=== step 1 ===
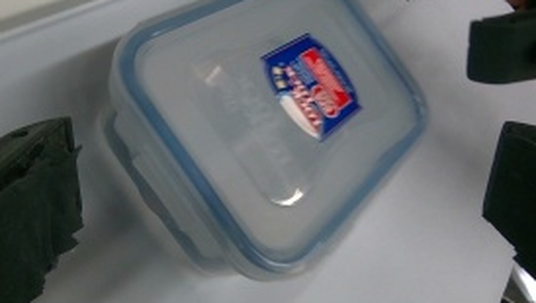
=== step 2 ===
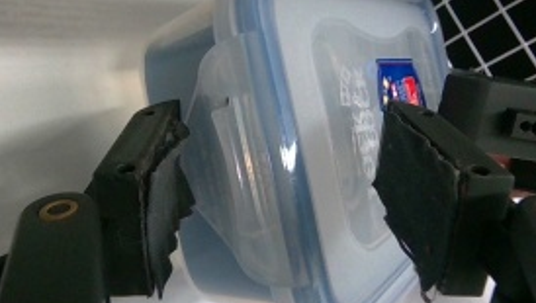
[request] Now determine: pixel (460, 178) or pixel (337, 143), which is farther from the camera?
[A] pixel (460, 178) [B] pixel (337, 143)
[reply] B
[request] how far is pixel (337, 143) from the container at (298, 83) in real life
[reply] 18 millimeters
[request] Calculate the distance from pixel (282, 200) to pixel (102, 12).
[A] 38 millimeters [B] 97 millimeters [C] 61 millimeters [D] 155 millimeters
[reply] B
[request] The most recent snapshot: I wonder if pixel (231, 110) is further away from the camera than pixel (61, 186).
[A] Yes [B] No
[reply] B
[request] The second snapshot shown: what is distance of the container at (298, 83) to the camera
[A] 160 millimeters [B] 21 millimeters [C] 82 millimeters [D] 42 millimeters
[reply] C
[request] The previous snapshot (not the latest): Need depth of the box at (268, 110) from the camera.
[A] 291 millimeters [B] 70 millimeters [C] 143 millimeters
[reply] C
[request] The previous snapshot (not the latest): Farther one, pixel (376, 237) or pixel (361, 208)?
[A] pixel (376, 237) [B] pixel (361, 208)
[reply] A
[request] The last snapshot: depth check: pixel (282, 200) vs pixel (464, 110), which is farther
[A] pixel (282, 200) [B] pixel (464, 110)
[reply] B
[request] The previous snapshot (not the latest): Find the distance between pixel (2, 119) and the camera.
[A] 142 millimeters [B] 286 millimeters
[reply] A
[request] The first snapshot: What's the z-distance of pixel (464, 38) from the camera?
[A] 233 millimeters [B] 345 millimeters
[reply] B
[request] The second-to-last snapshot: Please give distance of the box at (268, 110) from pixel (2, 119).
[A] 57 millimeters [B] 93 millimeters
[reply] B
